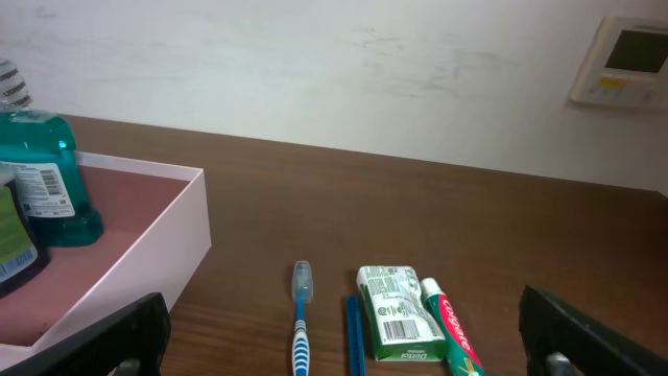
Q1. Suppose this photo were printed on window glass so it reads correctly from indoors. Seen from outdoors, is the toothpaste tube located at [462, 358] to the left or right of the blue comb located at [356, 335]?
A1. Left.

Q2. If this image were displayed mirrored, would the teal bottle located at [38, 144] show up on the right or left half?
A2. Right.

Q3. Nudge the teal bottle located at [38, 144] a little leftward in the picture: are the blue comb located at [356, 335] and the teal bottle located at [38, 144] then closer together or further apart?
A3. Further apart.

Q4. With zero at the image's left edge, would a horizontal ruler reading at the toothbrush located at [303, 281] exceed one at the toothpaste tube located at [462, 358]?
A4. No.

